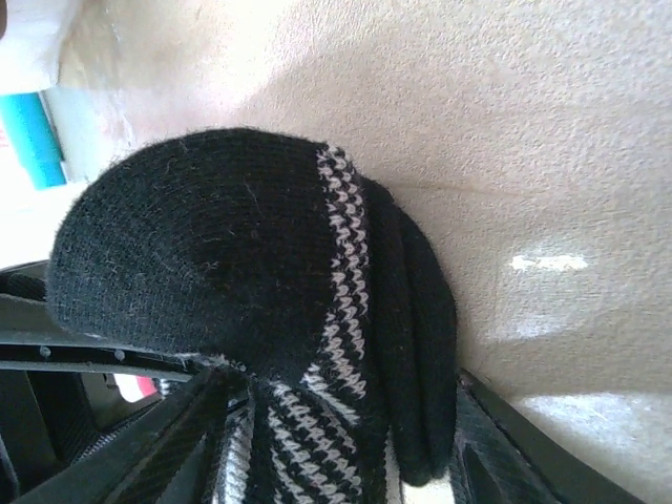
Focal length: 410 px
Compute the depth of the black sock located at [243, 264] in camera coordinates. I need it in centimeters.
Somewhere near 6.8 cm.
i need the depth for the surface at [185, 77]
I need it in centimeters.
Roughly 14.9 cm from the viewpoint.
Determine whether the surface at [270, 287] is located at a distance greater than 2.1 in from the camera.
yep
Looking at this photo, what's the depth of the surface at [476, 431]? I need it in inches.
The camera is 2.8 in from the surface at [476, 431].
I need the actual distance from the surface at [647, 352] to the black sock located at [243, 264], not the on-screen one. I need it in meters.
roughly 0.065 m
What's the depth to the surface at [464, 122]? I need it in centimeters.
About 7.5 cm.
